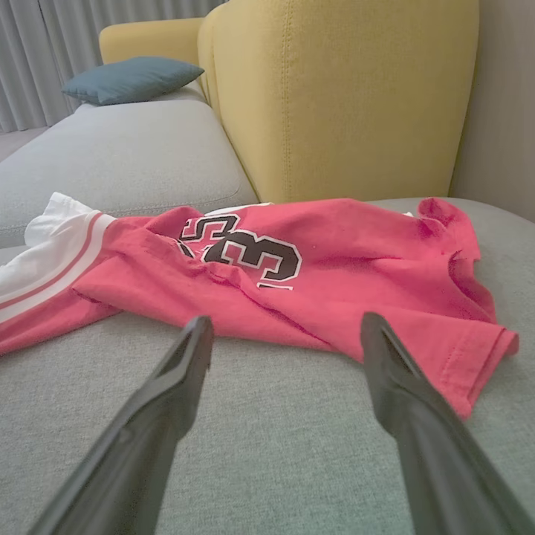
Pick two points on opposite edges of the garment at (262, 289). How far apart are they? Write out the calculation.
Real size ≈ 35.1 cm
Edges: (3, 265), (494, 312)
Size in the image = √((494 − 3)² + (312 − 265)²) = 493 px
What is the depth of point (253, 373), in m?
0.221
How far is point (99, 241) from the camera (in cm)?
27.4
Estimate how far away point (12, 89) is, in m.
2.961
